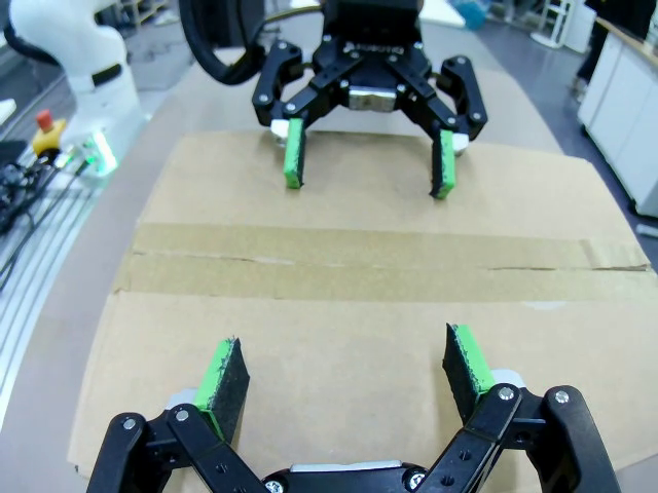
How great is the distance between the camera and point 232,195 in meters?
0.222

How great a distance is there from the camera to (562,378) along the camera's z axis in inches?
5.99

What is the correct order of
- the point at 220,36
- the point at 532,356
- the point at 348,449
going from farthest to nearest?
the point at 220,36, the point at 532,356, the point at 348,449

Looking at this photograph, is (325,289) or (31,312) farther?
(31,312)

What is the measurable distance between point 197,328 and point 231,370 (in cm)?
5.4

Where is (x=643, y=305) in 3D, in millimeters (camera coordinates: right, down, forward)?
(199, 33, 177)

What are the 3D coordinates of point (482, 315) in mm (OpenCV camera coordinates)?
(77, 31, 176)

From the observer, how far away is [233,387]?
0.390 ft

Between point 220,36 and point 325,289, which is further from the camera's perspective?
point 220,36

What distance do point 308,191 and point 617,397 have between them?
0.702ft

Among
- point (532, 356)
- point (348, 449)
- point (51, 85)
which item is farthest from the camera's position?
point (51, 85)

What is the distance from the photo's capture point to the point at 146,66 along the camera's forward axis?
7.384ft

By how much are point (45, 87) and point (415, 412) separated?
3481mm

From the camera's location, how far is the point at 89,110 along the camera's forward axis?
0.495m

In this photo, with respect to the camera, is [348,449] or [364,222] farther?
[364,222]

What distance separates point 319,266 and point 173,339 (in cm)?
8.1

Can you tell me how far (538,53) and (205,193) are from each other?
392.2cm

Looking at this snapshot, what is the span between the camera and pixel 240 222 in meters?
0.209

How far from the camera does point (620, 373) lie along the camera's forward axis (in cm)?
15.1

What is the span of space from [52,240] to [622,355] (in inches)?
27.55

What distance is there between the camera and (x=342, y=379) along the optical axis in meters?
0.154

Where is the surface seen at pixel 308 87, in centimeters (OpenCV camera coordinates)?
(-1.3, -10.6, 22.2)

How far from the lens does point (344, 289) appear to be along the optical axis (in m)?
0.184
